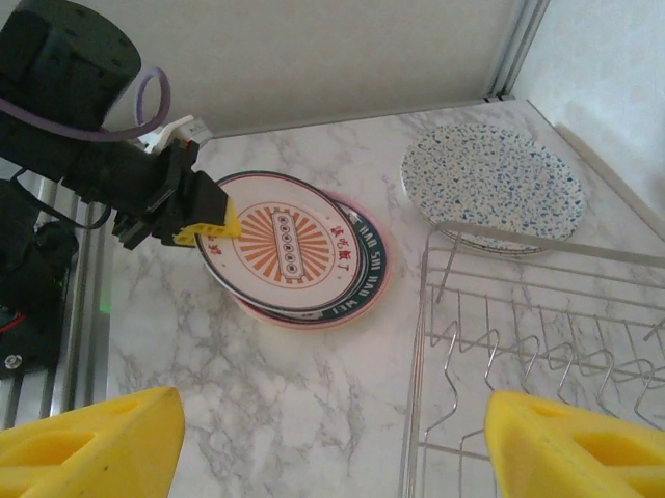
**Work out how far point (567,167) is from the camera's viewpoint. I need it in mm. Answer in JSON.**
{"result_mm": 593}

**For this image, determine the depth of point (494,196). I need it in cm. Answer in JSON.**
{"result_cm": 56.1}

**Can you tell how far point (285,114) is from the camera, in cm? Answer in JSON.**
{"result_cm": 72.5}

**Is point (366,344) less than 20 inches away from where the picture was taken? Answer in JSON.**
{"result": true}

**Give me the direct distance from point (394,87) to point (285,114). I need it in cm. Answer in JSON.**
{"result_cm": 20.6}

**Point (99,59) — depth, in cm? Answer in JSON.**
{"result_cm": 25.1}

